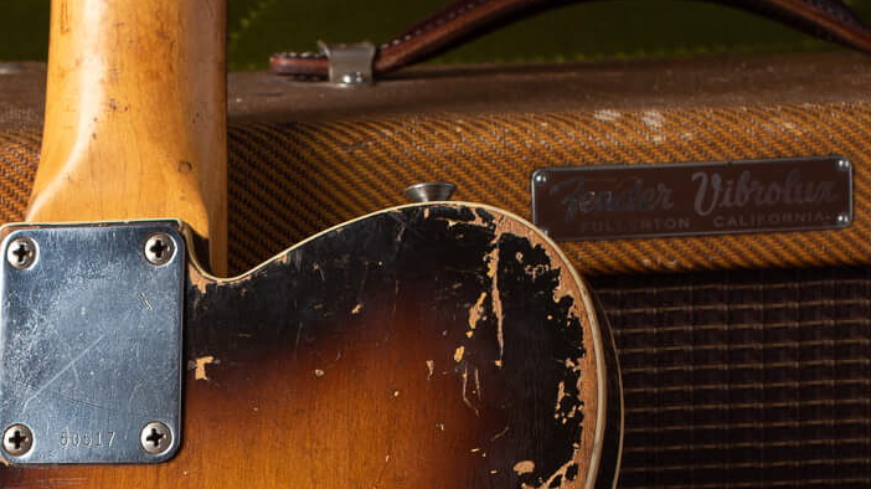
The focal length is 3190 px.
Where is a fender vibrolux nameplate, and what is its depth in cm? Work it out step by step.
Pixel: (692, 199)
Edge pixels: (531, 202), (854, 191)
Span in the image = sqrt((854 - 531)**2 + (202 - 191)**2) = 323 px
Physical span ~ 9.5 cm
Depth = focal length * physical span / span in the image = 3190 * 9.5 / 323 = 93.8 cm
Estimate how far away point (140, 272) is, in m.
0.87
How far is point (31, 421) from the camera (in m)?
0.86
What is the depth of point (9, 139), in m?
0.92
